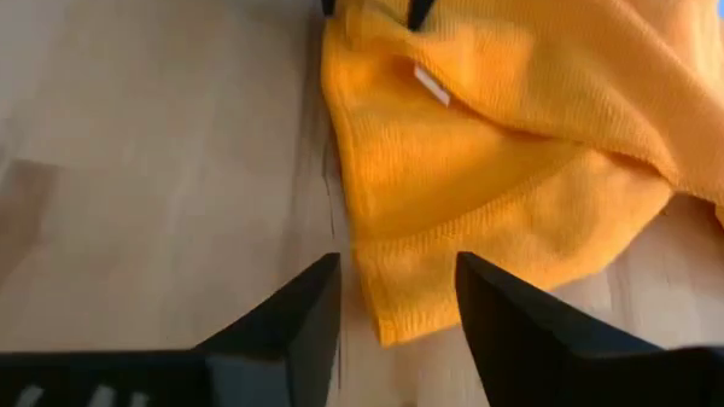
Input: For this image, determine the depth of the point at 80,158.
[a] 5.6 cm
[b] 12.0 cm
Output: [b] 12.0 cm
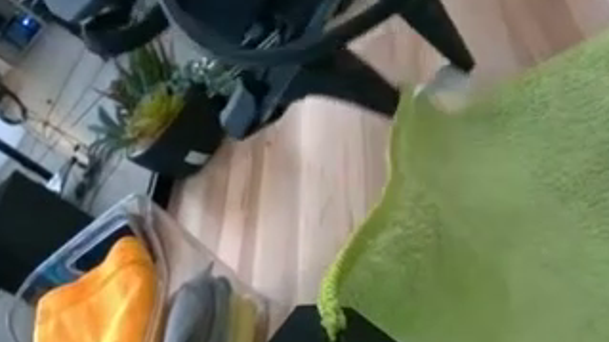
Input: For this image, determine the depth of the point at 508,48.
[a] 18.4 cm
[b] 77.9 cm
[c] 37.9 cm
Output: [c] 37.9 cm
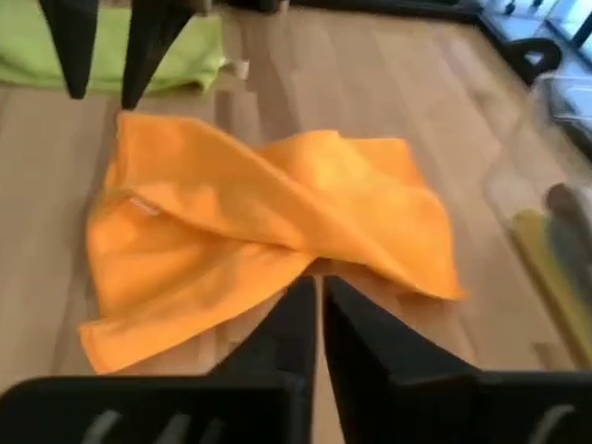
Input: For this image, determine the depth of the point at 199,67.
[a] 64.6 cm
[b] 42.6 cm
[c] 148.4 cm
[d] 97.9 cm
Output: [b] 42.6 cm
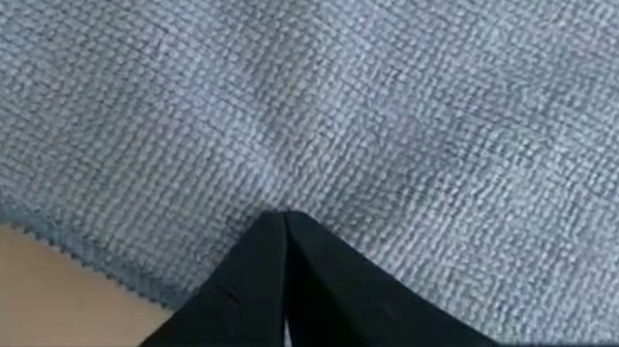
Input: For this image, determine the depth of the point at 360,314.
[a] 6.8 cm
[b] 4.0 cm
Output: [a] 6.8 cm
